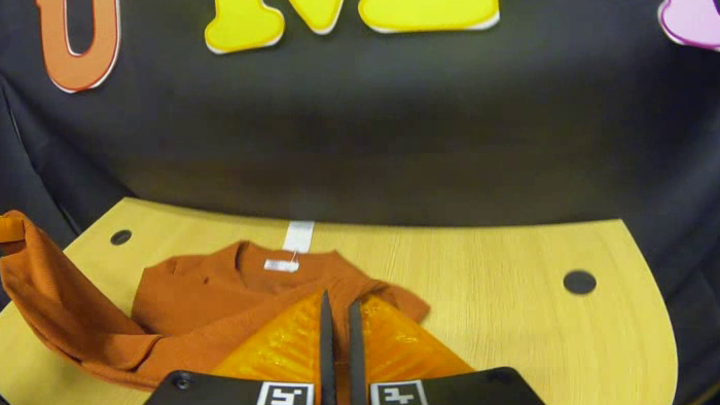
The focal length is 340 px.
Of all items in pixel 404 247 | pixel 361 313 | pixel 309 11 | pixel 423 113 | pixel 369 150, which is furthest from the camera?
pixel 404 247

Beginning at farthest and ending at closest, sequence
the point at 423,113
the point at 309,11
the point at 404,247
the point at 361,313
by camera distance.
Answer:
the point at 404,247 → the point at 423,113 → the point at 309,11 → the point at 361,313

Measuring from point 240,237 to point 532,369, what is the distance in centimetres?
53.2

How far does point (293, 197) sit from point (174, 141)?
0.757 feet

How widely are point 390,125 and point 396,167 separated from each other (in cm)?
7.6

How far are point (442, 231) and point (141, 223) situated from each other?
62.4cm

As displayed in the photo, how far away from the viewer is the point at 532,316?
0.384 metres

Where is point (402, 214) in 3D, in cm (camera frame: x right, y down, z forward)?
(7.0, 2.3, 54.1)

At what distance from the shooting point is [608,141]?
1.172ft

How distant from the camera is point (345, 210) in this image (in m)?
0.554

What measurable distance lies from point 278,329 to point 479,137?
36.2cm

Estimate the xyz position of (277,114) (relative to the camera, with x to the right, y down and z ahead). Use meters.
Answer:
(-0.108, -0.129, 0.406)

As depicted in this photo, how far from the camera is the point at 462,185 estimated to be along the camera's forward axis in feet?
1.521

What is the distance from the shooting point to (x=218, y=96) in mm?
398

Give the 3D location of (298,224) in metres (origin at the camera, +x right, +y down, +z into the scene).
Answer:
(-0.113, 0.049, 0.608)

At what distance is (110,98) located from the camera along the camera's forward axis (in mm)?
426

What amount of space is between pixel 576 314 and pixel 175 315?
1.860 feet

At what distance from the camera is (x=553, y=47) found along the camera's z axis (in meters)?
0.282

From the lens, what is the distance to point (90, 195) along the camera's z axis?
662 millimetres

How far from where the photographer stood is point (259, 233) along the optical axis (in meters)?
0.592

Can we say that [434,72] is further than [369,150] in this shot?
No

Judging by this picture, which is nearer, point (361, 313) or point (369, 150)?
point (361, 313)

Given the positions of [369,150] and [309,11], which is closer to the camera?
[309,11]
